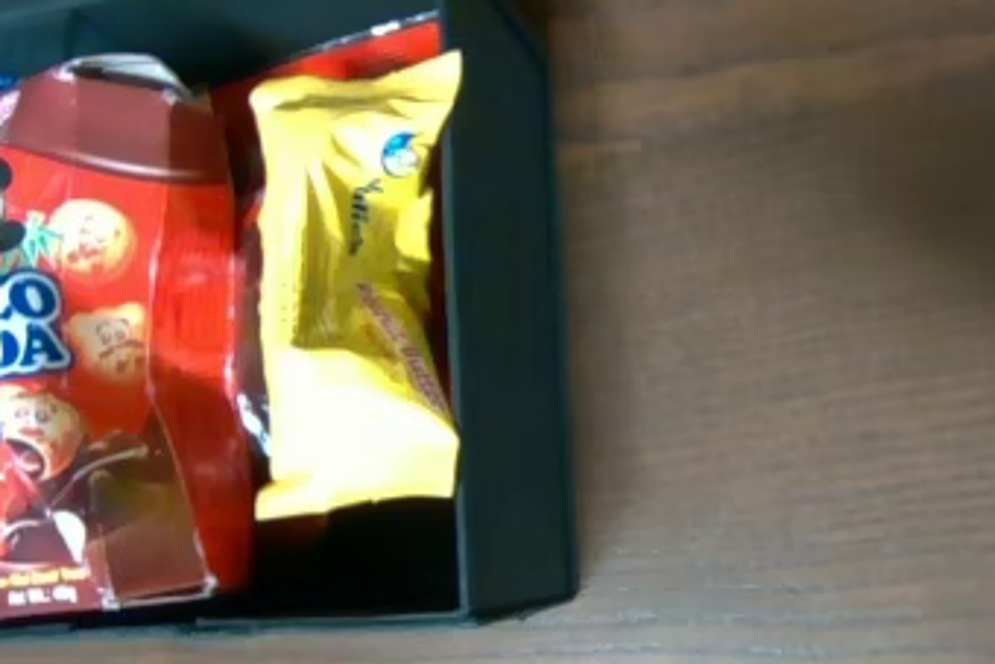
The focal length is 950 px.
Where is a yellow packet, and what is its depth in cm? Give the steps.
Location: (364, 440)
Opposite edges: (357, 84), (363, 502)
Size in pixels = √((363 − 357)² + (502 − 84)²) = 418 px
Real size ≈ 10.3 cm
Distance = focal length × real size ÷ size in pixels = 950 × 10.3 ÷ 418 = 23.4 cm
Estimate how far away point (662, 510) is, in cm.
29.5
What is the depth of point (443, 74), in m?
0.233
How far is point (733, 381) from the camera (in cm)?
29.3
